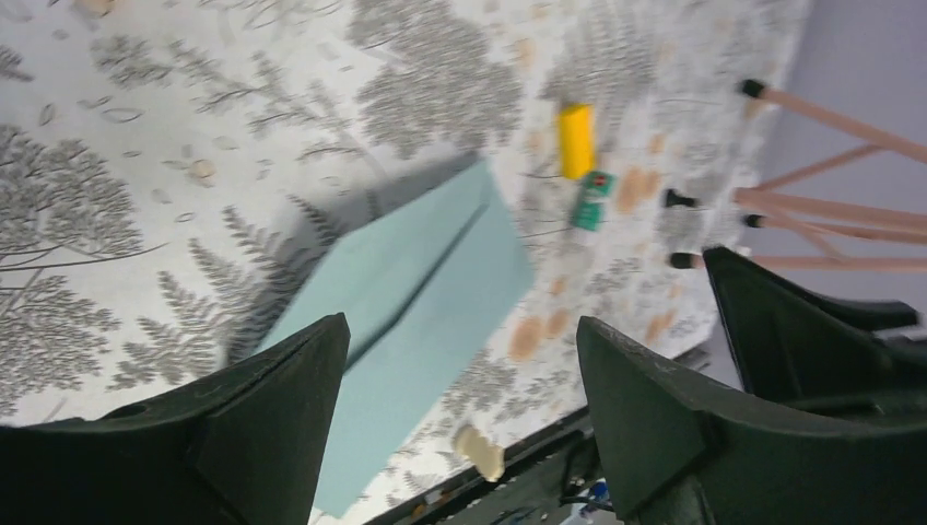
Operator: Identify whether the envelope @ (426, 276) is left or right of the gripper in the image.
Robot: Left.
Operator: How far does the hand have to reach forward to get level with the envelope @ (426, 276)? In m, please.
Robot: Roughly 0.105 m.
